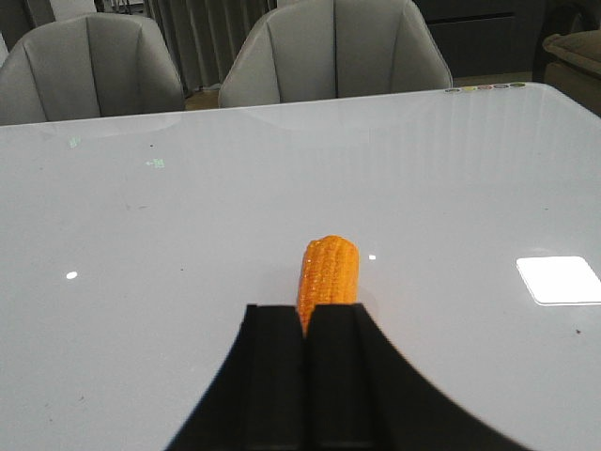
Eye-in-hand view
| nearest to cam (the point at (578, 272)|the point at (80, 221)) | The point at (578, 272). |
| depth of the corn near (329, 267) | 35 centimeters. |
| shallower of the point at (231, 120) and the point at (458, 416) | The point at (458, 416). |
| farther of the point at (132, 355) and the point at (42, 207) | The point at (42, 207). |
